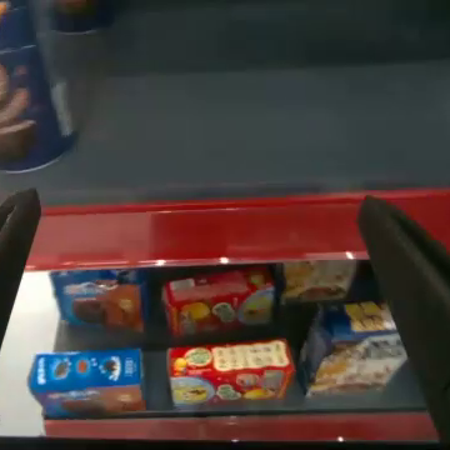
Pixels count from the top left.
Q1. Along whichever side is longest, how long is the small blue box seen at <84, 383>? Tell me briefly.
A1. 13.0 centimeters end to end.

Q2. What is the maximum extent of the red box seen at <229, 373>? Answer in a sentence.
A2. It measures roughly 14.4 centimeters.

Q3. how far apart the small blue box seen at <84, 383> and the red box seen at <229, 373>
Tell me briefly.
A3. roughly 16.7 centimeters

